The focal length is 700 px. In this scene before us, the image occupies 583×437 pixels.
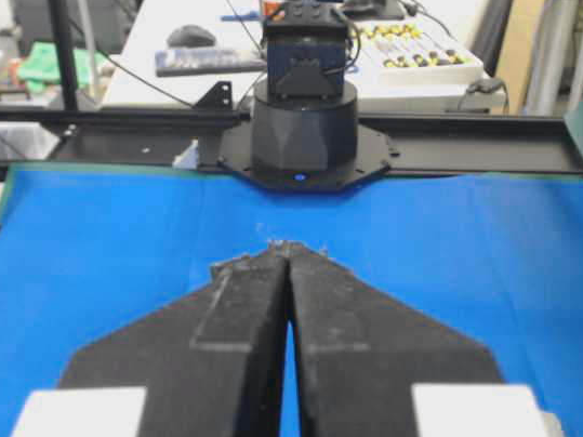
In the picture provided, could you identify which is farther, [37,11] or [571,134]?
[37,11]

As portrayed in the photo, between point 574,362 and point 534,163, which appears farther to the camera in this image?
point 534,163

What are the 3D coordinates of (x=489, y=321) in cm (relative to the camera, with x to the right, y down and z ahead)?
(16.9, 8.8, 59.6)

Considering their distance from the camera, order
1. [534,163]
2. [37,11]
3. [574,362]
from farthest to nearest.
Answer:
1. [37,11]
2. [534,163]
3. [574,362]

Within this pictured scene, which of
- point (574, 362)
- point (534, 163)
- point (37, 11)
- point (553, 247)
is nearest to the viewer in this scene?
point (574, 362)

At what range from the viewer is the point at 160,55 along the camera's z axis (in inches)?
49.17

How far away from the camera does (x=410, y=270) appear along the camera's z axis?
0.658 metres

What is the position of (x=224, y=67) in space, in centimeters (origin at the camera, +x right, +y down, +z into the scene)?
(-11.5, -25.9, 121.3)

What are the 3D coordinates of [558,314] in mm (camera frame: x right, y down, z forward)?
(232, 83, 606)

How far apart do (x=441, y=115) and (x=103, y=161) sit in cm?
44.7

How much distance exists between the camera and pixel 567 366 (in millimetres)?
550

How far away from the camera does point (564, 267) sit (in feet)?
2.187

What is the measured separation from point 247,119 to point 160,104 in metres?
0.194

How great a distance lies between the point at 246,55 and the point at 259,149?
0.507 metres

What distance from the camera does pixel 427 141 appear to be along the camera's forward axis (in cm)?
91.3

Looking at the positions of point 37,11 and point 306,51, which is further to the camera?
point 37,11

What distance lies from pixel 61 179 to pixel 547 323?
536 mm

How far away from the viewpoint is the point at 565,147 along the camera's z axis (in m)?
0.906

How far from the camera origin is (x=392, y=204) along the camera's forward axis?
2.507 ft

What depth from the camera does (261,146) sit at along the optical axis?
0.795m

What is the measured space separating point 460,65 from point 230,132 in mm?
481

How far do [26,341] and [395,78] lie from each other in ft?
2.501

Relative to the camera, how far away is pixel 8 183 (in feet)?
2.577
